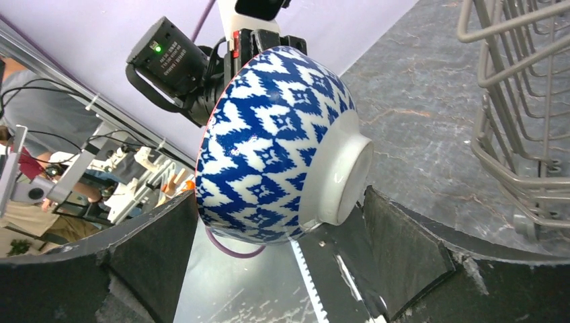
<question>Can you tell me the distance from the gripper's fingers to the blue-and-white bowl at (286, 154) in mm? No need to be exact. Number only.</question>
<answer>35</answer>
